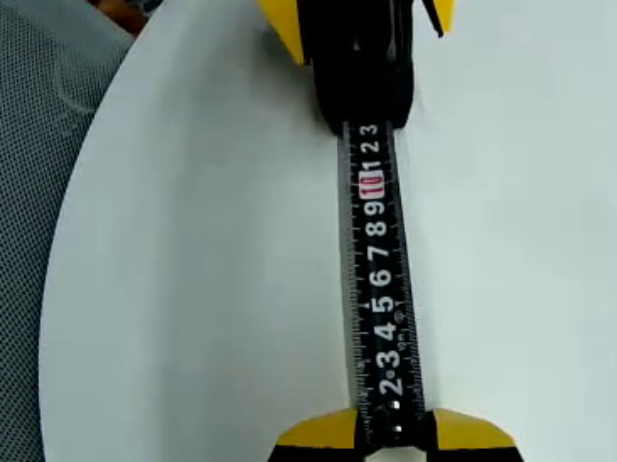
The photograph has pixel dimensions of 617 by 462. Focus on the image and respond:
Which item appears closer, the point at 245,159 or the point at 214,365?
the point at 214,365

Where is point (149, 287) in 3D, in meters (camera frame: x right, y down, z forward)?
(-0.081, 0.026, 0.165)

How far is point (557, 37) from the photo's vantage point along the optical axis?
17.3cm

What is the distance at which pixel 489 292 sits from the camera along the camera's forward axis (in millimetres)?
127

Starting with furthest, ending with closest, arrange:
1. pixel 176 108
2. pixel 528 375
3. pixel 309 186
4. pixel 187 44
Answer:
pixel 187 44 → pixel 176 108 → pixel 309 186 → pixel 528 375

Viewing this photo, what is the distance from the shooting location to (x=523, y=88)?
16.1 cm

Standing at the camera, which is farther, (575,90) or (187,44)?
(187,44)

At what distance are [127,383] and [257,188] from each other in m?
0.117

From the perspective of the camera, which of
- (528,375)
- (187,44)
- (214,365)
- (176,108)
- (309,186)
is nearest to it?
(528,375)

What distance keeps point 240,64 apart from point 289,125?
0.072 metres

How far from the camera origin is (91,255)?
0.184m

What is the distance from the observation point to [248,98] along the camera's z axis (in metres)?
0.198

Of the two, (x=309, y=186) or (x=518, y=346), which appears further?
(x=309, y=186)

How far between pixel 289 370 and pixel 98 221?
5.80 inches

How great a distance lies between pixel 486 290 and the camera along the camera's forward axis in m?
0.127

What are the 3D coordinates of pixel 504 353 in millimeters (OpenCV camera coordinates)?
(74, 48, 116)

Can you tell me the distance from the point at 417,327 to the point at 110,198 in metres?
0.188

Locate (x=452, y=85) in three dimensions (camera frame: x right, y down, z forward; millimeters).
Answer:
(74, -81, 170)

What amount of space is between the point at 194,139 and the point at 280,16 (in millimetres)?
87

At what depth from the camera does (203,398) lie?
0.138 m

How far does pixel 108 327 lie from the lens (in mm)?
163

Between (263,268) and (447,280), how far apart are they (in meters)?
0.077

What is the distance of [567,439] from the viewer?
0.095 metres
